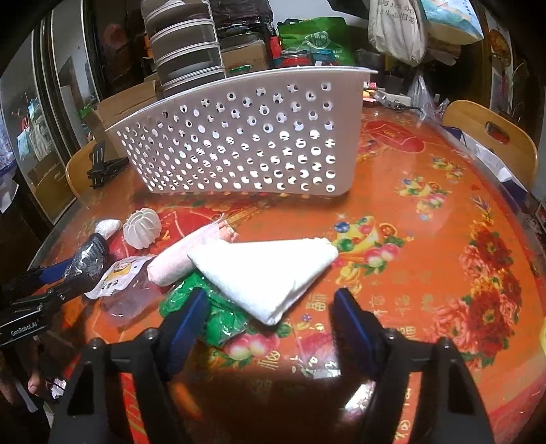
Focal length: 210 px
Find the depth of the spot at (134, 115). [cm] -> 15 centimetres
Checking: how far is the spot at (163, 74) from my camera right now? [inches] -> 20 inches
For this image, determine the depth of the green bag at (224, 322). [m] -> 0.12 metres
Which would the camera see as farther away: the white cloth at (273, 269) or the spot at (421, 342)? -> the white cloth at (273, 269)
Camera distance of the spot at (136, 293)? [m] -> 0.14 metres
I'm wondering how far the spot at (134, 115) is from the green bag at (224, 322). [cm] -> 20 centimetres
